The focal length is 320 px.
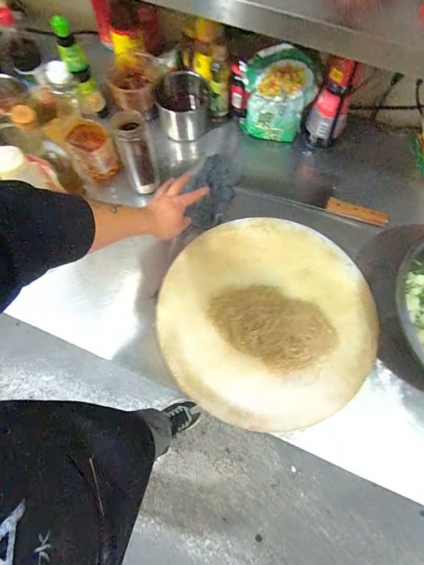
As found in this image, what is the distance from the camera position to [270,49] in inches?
25.26

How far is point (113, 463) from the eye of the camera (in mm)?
493

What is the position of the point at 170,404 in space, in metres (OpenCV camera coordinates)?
(-0.166, 0.489, 1.296)

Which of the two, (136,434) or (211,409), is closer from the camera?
(211,409)

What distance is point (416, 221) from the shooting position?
2.339 feet

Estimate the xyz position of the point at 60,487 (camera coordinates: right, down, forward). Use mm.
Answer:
(-166, 225, 354)

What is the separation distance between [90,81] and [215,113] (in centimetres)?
29.2

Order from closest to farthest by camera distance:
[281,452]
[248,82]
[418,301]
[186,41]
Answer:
[418,301] → [248,82] → [186,41] → [281,452]

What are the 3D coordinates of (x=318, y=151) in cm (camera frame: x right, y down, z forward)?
(26.3, -32.5, 79.8)

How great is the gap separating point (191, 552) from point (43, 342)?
0.998 metres

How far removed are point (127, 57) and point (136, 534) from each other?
4.870 ft

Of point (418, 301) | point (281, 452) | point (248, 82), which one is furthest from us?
point (281, 452)

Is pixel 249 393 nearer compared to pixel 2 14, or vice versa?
pixel 249 393

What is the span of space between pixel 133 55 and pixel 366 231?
2.280 ft

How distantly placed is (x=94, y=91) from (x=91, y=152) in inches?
7.35

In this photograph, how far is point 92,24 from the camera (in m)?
0.872

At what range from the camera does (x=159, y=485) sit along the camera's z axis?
3.970 ft

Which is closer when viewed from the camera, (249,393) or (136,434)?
(249,393)

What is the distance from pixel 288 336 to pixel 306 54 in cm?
55.6

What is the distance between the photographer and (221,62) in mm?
690

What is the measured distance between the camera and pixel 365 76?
717mm

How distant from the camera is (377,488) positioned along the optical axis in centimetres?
125.5

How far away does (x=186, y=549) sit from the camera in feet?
3.749
